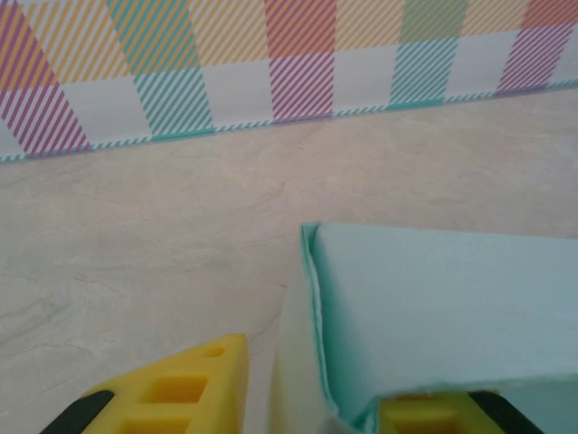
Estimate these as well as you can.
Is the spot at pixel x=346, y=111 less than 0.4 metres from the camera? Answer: No.
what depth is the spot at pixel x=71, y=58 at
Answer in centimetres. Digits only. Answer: 41.6
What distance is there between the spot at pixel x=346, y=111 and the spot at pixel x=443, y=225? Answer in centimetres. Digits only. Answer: 25.4
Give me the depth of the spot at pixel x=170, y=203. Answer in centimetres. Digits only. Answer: 38.9
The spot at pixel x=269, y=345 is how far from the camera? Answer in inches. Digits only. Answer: 10.8
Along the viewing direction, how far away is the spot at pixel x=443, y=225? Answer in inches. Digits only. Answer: 13.8
